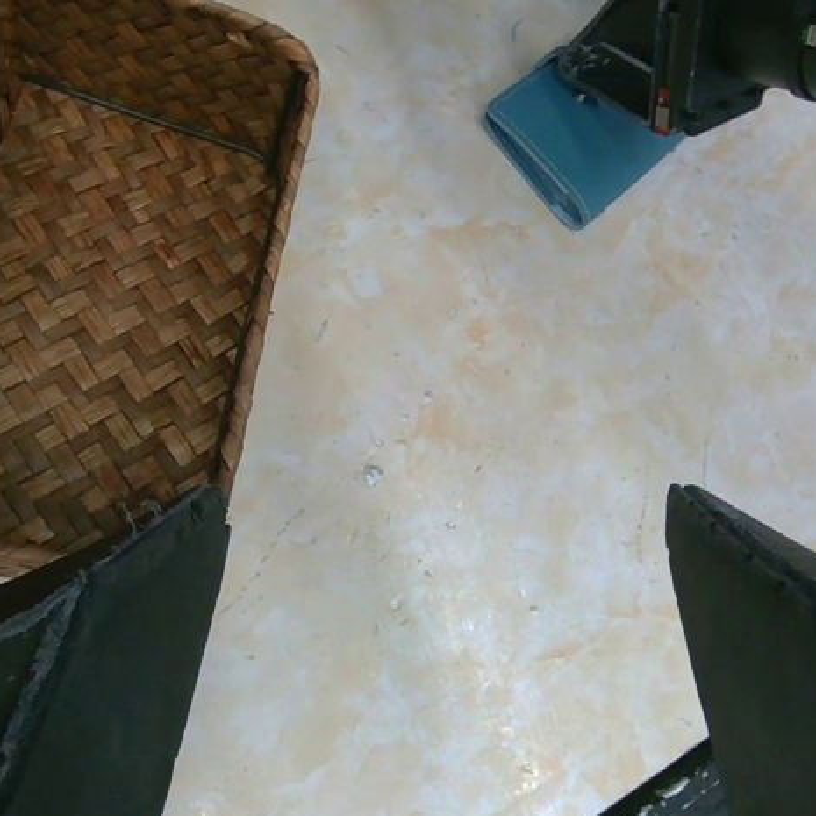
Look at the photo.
lateral gap to the brown woven tray at (35, 192): Left by 158mm
the brown woven tray at (35, 192) depth estimate: 291mm
